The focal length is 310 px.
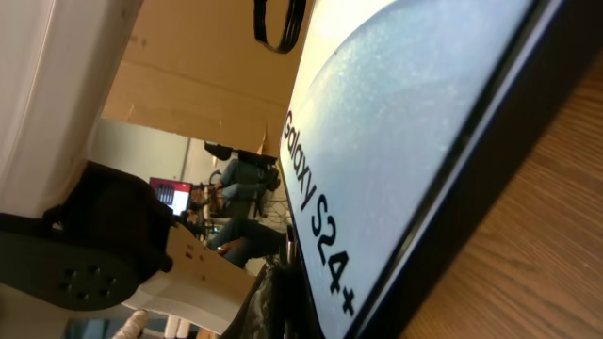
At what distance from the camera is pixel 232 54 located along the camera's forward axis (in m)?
0.919

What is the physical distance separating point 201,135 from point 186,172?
3.514 m

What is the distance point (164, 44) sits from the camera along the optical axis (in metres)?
0.891

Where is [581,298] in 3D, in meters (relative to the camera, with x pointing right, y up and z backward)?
(0.229, -0.105, -0.246)

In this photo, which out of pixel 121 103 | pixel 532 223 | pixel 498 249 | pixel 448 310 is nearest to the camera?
pixel 532 223

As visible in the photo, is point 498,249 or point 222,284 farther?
point 498,249

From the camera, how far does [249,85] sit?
94.4 cm

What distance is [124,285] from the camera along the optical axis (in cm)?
22.0

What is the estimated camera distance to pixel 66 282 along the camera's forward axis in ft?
0.661

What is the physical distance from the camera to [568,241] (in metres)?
0.261

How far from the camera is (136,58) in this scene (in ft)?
2.913

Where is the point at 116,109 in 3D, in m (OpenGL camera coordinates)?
(-0.546, 0.175, -0.906)

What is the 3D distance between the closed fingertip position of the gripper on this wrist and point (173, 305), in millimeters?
212

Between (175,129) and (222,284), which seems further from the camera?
(175,129)

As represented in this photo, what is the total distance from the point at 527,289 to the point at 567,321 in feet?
0.117

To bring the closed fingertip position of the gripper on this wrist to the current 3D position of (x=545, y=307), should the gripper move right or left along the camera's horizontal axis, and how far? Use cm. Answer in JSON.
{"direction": "right", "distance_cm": 21.7}

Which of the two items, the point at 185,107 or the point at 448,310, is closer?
the point at 448,310

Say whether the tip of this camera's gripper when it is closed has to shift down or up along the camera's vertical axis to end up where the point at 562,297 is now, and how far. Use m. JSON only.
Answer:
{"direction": "down", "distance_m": 0.075}

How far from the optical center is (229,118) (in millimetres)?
959

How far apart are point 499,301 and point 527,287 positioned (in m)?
0.032

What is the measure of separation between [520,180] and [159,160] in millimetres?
4397

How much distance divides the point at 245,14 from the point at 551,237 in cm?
89.7

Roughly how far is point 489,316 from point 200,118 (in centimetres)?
86.8

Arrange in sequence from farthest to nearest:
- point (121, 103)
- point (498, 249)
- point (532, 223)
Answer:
point (121, 103)
point (498, 249)
point (532, 223)

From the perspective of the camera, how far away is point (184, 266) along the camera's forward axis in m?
0.263

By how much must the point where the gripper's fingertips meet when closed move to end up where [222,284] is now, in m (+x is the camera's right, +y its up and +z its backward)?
(-0.070, -0.072, -0.185)

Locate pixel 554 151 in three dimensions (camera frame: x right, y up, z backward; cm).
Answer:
(23.9, 1.6, -28.3)
